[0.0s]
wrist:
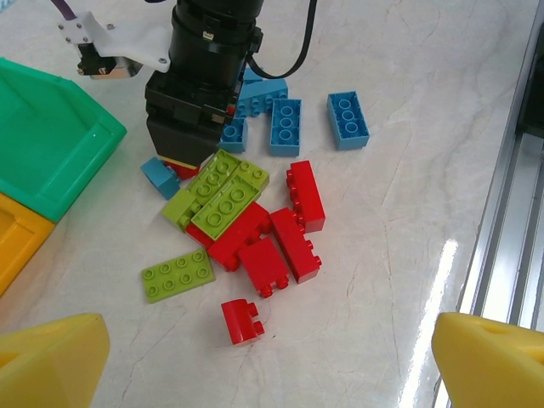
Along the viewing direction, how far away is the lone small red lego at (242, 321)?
That's 25.7cm.
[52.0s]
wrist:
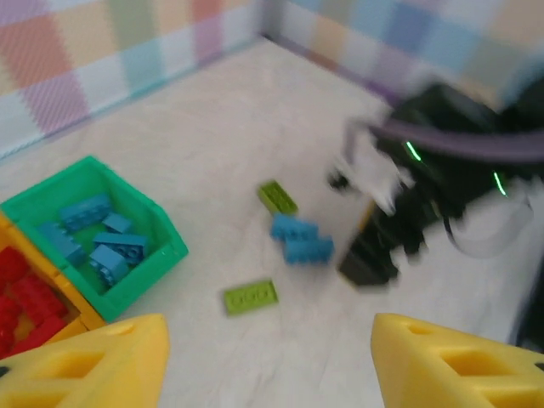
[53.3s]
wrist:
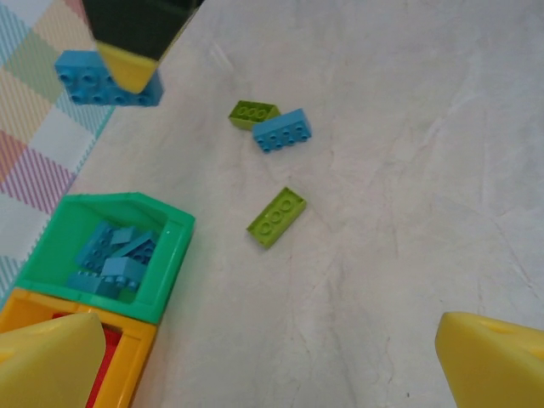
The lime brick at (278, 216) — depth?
35.1cm from the camera.
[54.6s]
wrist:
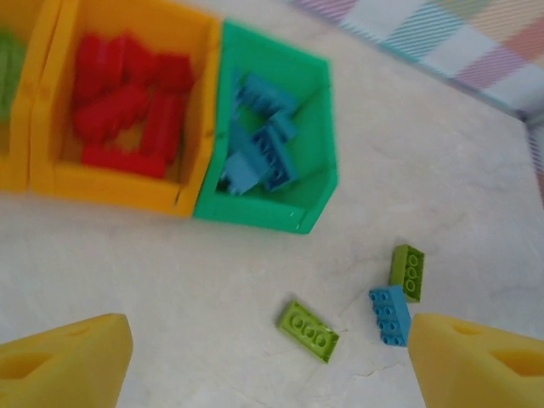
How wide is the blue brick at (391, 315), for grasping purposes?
Maybe 3.7cm.
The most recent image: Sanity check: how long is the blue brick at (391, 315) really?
Approximately 6.4cm.
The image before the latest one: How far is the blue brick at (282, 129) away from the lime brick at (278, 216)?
My estimate is 10.3cm.
